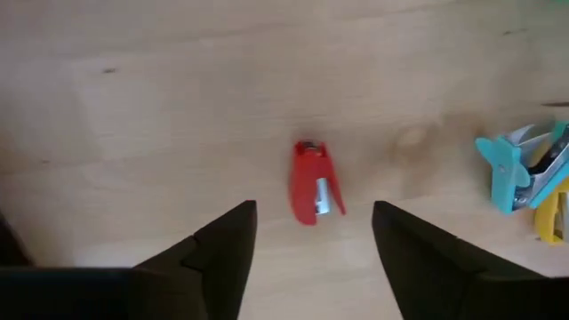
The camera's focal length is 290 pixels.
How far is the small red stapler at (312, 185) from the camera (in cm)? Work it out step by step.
Real size ≈ 4.0 cm
Edges: (300, 140), (320, 213)
Size in pixels = sqrt((320 - 300)^2 + (213 - 140)^2) = 76 px
Depth = focal length * real size / size in pixels = 290 * 4.0 / 76 = 15.3 cm
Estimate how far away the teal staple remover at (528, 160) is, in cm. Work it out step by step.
Real size ≈ 4.1 cm
Edges: (520, 128), (539, 203)
Size in pixels = sqrt((539 - 520)^2 + (203 - 128)^2) = 77 px
Depth = focal length * real size / size in pixels = 290 * 4.1 / 77 = 15.4 cm
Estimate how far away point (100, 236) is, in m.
0.16
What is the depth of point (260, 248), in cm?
17.1
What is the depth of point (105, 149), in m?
0.14
